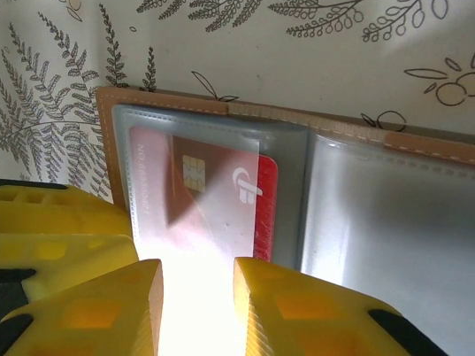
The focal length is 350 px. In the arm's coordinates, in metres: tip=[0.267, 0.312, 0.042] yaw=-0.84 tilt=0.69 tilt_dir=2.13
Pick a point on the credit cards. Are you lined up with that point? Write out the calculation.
Credit cards: at (201, 197)
Spot straight below the gripper: (230, 247)
Error right in the image ≈ -0.011 m
Error up in the image ≈ 0.013 m
Image right, in the arm's axes = (cos(yaw), sin(yaw)) = (cos(-0.84), sin(-0.84)) = (0.667, -0.745)
Image up, in the arm's axes = (-sin(yaw), cos(yaw)) = (0.745, 0.667)
Move = error right × image right + error up × image up = -0.011 × (0.667, -0.745) + 0.013 × (0.745, 0.667) = (0.002, 0.017) m
Target = tip + move = (0.267, 0.312) + (0.002, 0.017) = (0.269, 0.329) m
Length of the move = √(0.002² + 0.017²) = 0.017 m
Lined up (within 0.02 m)? 0.017 < 0.02, so yes
